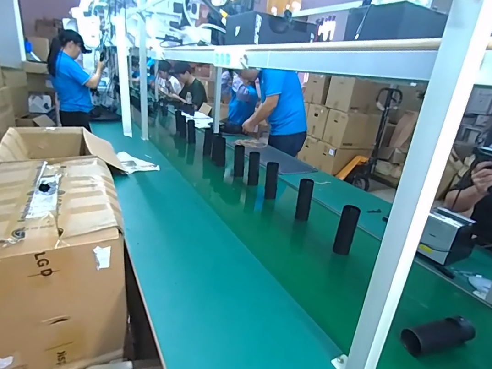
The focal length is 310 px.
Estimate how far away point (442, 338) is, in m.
0.671
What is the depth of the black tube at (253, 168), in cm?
161.8
